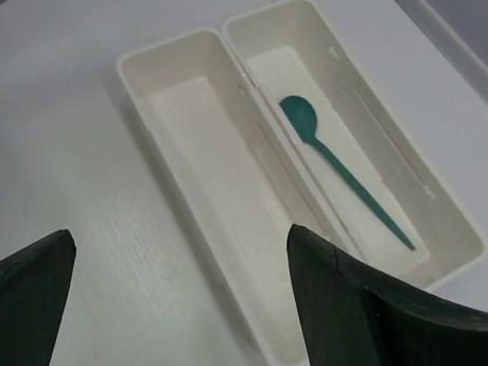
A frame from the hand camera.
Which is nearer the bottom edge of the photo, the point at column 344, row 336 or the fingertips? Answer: the point at column 344, row 336
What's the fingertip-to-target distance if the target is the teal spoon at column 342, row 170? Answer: 10.5 inches
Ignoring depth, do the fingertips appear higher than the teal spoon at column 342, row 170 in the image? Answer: no
